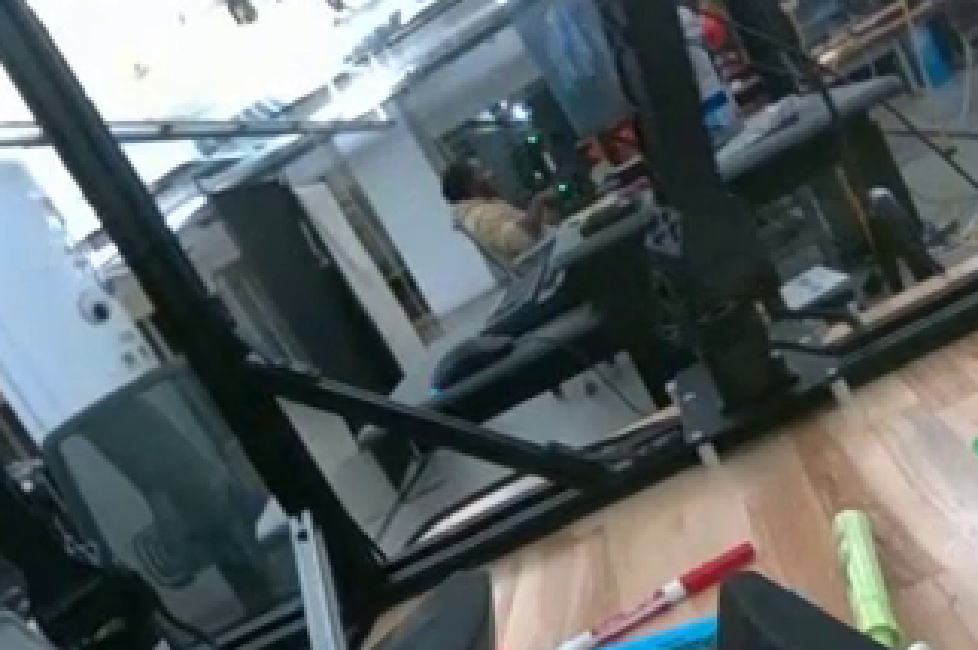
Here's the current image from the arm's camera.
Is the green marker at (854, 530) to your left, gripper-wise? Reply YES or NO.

NO.

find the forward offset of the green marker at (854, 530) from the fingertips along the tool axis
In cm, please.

35.9 centimeters.

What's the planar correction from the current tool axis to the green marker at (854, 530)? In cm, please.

16.3 centimeters to the right, then 16.5 centimeters down.

